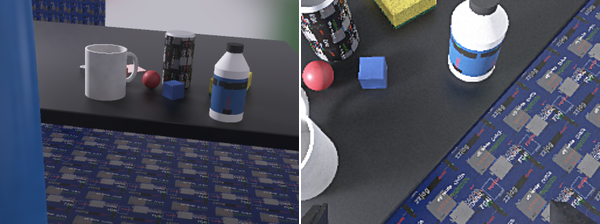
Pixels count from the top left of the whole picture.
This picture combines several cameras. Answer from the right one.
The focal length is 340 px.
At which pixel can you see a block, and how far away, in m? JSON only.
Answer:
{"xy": [372, 73], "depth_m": 0.424}

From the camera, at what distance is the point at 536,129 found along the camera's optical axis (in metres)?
1.45

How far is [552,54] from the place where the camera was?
1570 millimetres

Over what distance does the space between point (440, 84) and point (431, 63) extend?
34mm

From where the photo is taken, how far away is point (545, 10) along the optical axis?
0.51 meters

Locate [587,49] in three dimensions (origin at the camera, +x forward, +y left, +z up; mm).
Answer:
(1585, -595, 284)

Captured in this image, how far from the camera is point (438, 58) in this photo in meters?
0.47

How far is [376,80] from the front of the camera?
0.43 meters

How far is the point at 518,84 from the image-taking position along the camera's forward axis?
59.48 inches

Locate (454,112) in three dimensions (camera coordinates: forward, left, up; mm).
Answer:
(446, -4, 1)

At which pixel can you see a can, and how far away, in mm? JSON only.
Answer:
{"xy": [322, 13], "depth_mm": 360}

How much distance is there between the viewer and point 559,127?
1454 mm

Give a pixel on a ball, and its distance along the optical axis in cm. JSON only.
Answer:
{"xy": [318, 75], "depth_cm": 41.4}

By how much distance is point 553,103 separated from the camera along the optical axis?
1.49 metres

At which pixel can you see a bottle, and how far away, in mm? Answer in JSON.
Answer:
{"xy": [476, 34], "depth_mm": 366}
